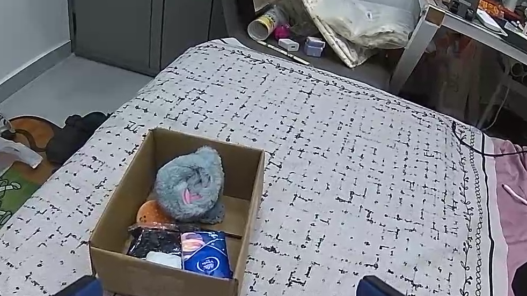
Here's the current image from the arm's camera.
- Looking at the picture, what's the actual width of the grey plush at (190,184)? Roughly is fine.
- 8 centimetres.
